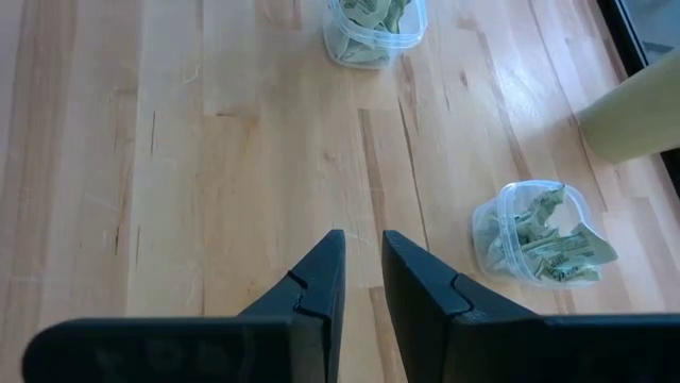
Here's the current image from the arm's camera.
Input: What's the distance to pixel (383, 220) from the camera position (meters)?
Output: 0.287 meters
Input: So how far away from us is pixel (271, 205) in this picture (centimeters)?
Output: 26.3 centimeters
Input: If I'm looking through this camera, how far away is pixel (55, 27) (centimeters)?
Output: 25.4 centimeters
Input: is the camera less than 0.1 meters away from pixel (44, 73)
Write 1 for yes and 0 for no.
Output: 0
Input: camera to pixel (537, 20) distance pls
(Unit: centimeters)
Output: 44.2 centimeters
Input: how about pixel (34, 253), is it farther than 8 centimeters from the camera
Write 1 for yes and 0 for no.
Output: 1
